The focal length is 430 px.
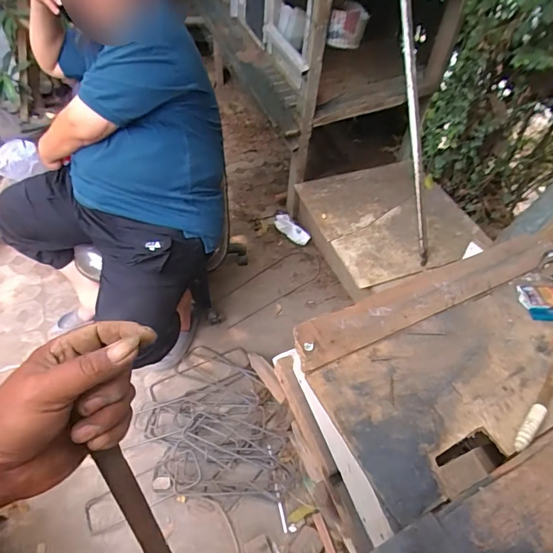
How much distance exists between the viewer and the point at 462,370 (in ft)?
2.268

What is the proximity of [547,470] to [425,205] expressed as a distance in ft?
4.243

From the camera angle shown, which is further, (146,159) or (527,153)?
(527,153)

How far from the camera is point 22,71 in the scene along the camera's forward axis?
2.078 m

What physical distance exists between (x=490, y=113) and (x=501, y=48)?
0.771ft

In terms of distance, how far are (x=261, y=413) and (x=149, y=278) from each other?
58.2 cm

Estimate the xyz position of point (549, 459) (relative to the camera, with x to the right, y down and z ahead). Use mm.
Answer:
(355, 238, 561)

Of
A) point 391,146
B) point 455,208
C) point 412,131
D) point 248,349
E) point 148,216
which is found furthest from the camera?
point 391,146

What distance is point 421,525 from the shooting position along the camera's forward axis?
0.502 metres

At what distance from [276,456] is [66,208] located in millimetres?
961

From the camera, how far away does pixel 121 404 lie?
318mm

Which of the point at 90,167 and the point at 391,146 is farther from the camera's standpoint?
the point at 391,146

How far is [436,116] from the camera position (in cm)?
163.1

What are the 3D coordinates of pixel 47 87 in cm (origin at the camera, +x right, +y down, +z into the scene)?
(-116.7, -96.2, 219.3)

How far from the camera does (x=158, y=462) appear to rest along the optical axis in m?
1.287

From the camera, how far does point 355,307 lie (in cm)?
75.4

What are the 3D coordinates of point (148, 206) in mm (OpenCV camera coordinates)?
(-342, -188, 1149)

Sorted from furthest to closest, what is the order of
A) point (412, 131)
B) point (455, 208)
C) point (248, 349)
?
point (455, 208) → point (248, 349) → point (412, 131)

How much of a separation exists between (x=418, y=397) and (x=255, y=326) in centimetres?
101.4

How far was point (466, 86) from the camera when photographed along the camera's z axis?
4.749 feet

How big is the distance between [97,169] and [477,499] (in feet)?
3.535

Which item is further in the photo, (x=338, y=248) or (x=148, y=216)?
(x=338, y=248)

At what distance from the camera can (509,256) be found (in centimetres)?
87.1
